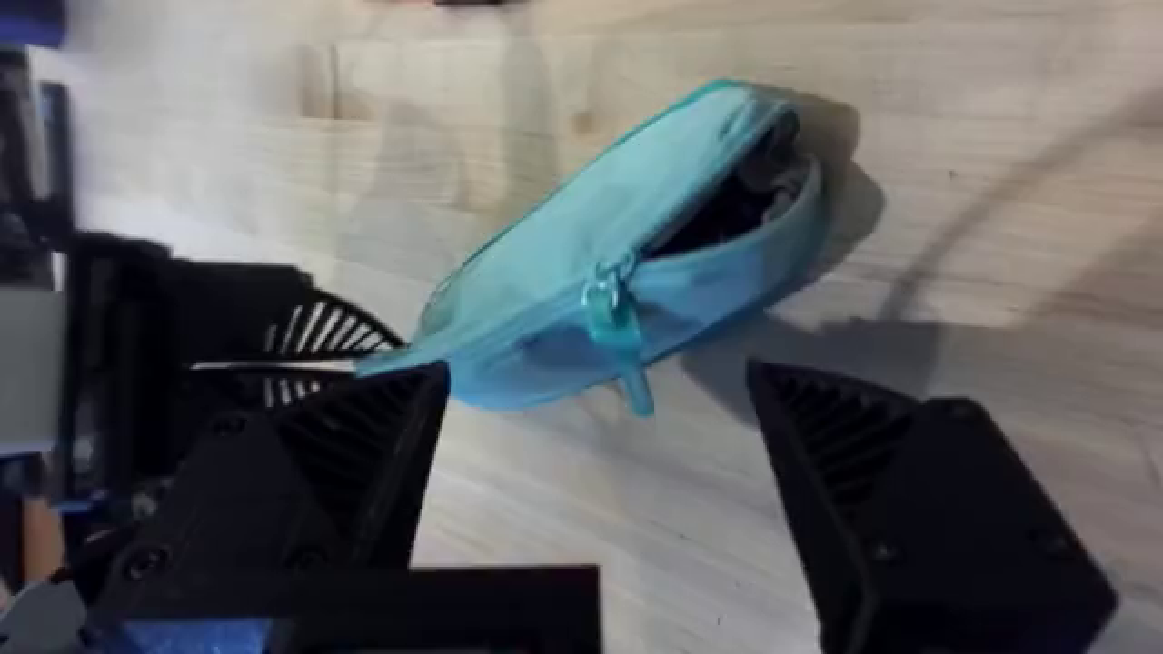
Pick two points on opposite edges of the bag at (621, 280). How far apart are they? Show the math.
Physical span ≈ 16.4 cm
Edge pixels: (478, 405), (796, 129)
Apparent span = √((796 - 478)² + (405 - 129)²) = 421 px
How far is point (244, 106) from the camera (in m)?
0.49
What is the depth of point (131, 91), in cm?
60.3
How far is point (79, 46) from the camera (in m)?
0.66
